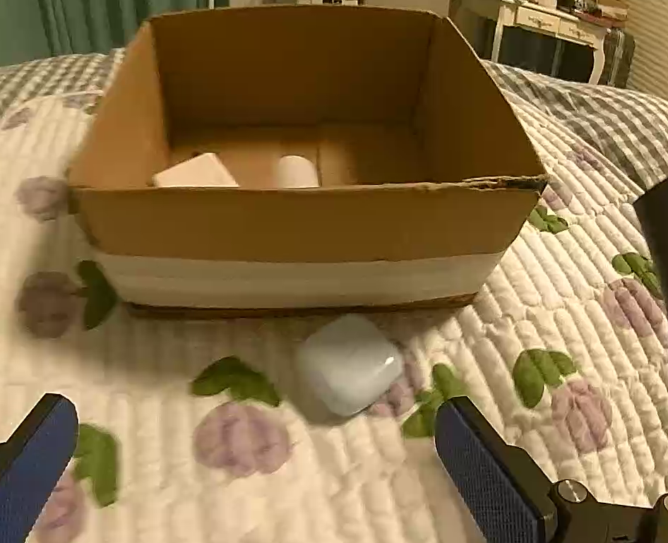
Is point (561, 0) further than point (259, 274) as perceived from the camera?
Yes

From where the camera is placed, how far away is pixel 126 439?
18.0cm

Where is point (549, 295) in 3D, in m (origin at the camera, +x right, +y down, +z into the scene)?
(0.142, 0.015, 0.259)

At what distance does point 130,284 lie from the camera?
206 millimetres

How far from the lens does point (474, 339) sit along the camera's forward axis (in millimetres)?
249

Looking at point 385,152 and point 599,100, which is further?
point 599,100

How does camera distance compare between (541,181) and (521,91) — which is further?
(521,91)

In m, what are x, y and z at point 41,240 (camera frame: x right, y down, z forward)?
(-0.188, -0.021, 0.236)

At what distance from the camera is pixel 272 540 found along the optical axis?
0.526 feet

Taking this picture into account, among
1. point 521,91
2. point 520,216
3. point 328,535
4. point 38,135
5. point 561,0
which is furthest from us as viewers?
point 561,0

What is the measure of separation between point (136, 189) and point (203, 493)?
135mm

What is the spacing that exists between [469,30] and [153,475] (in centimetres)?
225.7

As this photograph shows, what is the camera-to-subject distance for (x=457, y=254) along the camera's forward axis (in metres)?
0.214

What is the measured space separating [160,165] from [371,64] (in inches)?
7.09

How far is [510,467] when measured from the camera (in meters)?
0.079

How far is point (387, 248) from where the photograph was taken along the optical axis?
0.200 m

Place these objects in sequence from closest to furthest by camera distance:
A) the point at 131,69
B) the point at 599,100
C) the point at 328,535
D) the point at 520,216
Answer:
the point at 328,535 → the point at 520,216 → the point at 131,69 → the point at 599,100

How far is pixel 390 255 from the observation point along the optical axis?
205 millimetres

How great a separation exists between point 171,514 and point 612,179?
40.1cm

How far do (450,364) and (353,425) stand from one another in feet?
0.225

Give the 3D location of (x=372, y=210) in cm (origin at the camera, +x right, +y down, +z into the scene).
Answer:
(1.6, -2.5, 17.8)

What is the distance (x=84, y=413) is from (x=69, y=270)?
9.6 centimetres

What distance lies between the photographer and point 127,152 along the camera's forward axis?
0.222 metres
